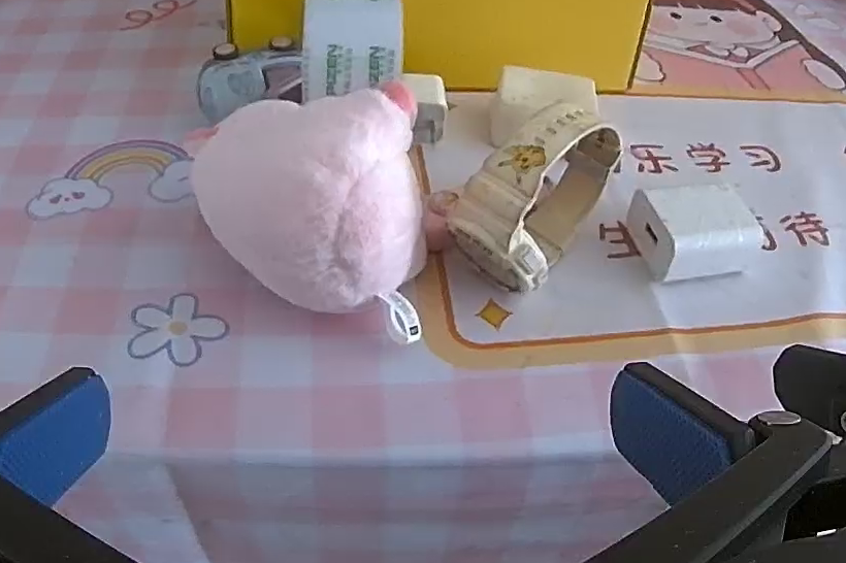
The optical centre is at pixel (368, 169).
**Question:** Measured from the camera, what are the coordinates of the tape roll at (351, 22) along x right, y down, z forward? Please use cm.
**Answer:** (-0.5, -7.3, 33.9)

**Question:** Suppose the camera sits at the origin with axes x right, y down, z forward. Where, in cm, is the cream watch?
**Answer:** (5.4, 1.6, 27.8)

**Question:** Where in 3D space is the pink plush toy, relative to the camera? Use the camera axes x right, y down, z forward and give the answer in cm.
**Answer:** (-1.8, 0.3, 26.1)

